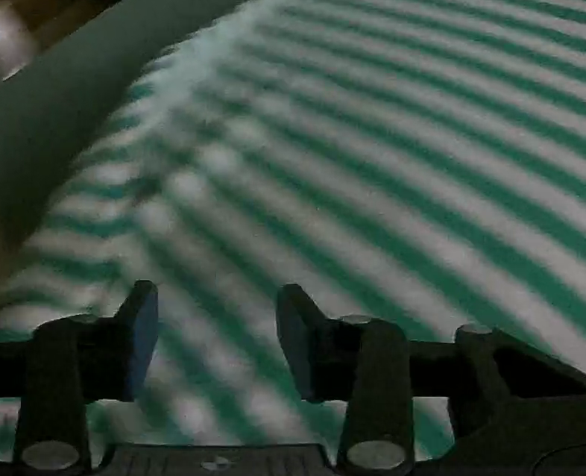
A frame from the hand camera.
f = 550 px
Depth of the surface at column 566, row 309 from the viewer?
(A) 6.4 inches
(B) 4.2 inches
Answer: A
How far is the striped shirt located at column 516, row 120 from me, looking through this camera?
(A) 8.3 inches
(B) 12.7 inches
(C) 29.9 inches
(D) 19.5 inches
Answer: A
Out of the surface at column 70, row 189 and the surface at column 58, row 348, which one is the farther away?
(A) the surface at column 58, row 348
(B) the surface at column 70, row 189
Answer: B
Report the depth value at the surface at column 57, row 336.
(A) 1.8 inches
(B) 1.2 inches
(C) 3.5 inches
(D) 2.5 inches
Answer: C
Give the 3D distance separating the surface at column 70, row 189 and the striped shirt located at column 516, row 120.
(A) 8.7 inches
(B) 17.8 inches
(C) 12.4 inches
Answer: A
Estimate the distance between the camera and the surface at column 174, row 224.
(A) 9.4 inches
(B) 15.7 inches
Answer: A
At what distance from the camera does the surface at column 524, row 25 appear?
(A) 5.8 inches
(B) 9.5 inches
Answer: B
